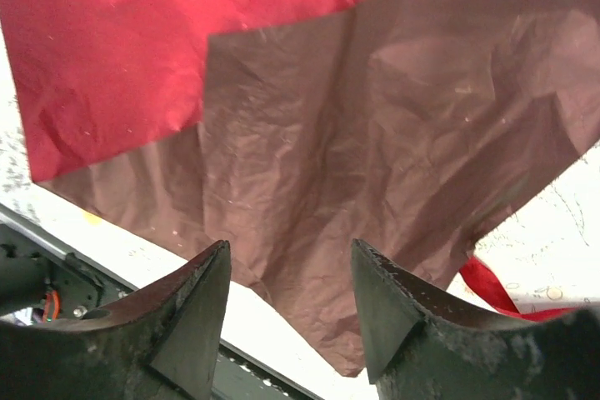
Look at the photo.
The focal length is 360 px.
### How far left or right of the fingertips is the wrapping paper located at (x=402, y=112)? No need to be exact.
right by 7 cm

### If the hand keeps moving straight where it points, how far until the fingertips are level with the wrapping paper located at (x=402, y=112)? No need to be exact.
11 cm

